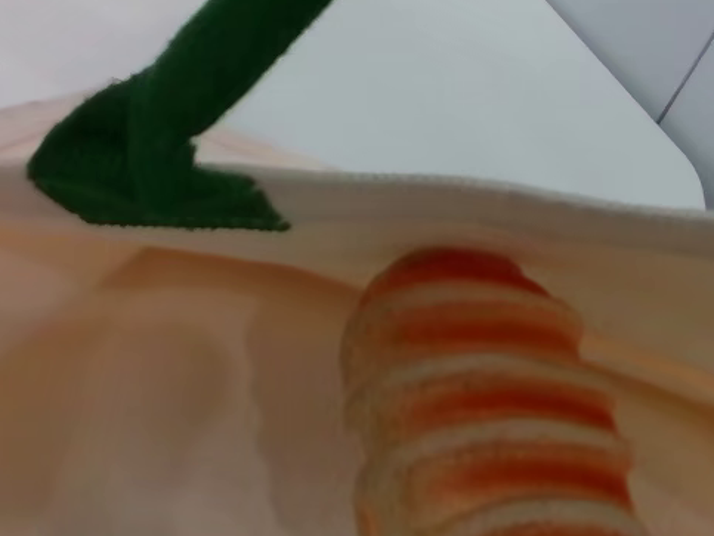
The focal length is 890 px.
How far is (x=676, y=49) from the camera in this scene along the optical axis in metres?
0.519

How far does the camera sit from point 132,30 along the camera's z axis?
1.516 ft

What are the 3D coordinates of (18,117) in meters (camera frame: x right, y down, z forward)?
(-0.152, -0.068, 0.398)

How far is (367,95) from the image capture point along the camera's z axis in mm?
475

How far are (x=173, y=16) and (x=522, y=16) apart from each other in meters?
0.225

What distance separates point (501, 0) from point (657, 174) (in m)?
0.166

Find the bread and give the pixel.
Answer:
(490, 434)

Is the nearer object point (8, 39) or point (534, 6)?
point (8, 39)

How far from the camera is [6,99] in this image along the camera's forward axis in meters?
0.405

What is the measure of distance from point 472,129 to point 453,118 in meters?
0.012

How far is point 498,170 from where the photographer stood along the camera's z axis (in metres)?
0.459

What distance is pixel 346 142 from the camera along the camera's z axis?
0.445 m

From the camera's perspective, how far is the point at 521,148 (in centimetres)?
47.6

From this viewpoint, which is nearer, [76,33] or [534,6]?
[76,33]

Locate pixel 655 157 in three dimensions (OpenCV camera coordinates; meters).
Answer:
(0.165, -0.061, 0.501)

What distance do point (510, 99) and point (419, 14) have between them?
0.284ft

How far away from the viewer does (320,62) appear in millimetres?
484
